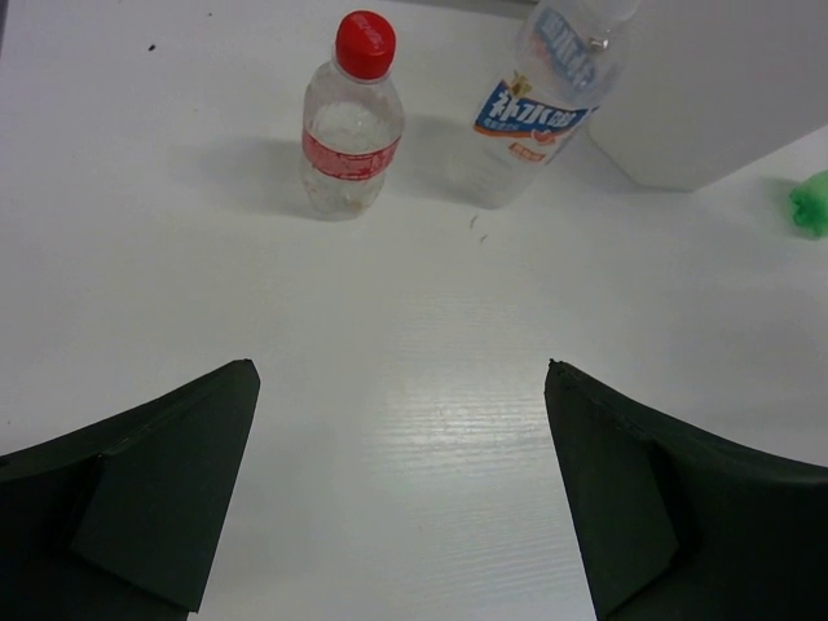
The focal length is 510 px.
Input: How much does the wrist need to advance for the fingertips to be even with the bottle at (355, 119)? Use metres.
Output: 0.183 m along the approach axis.
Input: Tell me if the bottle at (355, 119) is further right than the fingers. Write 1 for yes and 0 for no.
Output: 0
